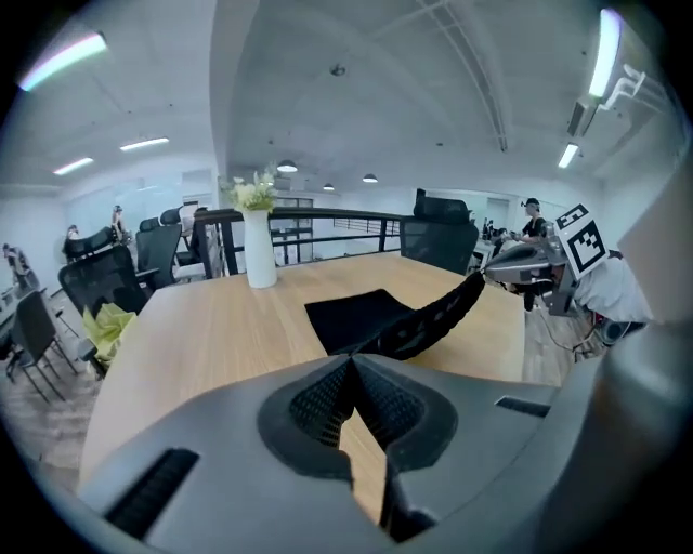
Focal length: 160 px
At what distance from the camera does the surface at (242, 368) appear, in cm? The depth is 21.5 cm.
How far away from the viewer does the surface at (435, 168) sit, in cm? About 405.8 cm from the camera.
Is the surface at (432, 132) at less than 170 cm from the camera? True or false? False.
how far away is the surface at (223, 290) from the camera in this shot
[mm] About 445 mm.
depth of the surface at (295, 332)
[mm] 311 mm from the camera.
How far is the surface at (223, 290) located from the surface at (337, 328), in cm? Roughly 39.4 cm.
